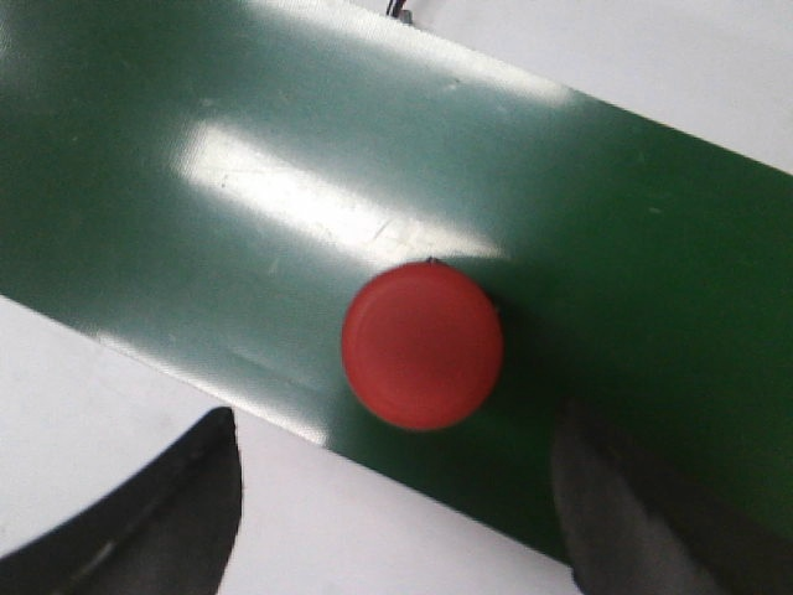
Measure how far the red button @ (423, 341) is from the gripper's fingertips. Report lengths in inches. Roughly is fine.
1 in.
